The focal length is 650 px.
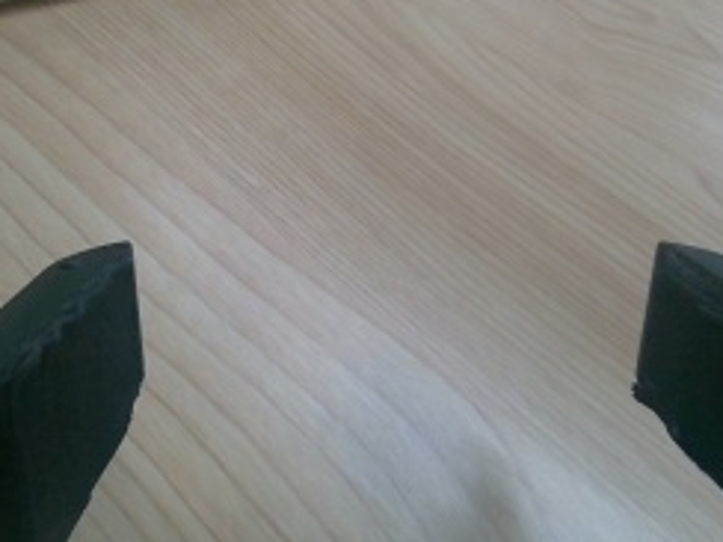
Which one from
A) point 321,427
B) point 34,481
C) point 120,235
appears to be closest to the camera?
point 34,481

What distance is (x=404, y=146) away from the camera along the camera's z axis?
0.626ft

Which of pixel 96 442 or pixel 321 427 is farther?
pixel 321 427

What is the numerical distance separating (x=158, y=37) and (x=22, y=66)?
1.75 inches

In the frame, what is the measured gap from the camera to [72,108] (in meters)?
0.193

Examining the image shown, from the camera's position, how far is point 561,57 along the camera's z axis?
211 mm

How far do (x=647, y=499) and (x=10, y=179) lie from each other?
0.606 feet

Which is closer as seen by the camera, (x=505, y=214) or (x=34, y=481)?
(x=34, y=481)

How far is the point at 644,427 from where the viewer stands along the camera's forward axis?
155mm

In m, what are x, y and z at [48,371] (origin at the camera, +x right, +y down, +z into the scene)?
(-0.034, 0.011, 0.069)

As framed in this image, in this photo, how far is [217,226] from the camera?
0.176 metres

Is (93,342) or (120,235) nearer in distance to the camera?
(93,342)

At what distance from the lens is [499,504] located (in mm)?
146

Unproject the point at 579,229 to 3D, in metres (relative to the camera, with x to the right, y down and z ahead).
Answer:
(0.060, -0.012, 0.180)

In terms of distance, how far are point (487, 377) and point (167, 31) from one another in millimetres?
152

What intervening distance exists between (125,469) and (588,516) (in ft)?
0.339

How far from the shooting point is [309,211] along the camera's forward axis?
0.588 ft

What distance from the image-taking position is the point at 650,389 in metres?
0.097

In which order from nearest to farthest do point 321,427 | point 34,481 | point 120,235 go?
point 34,481, point 321,427, point 120,235

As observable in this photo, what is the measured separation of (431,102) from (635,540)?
13.0 cm

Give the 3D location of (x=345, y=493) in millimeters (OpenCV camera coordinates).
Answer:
(-4, 49, 146)

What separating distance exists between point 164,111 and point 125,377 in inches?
4.98

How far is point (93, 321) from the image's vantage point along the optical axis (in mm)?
79
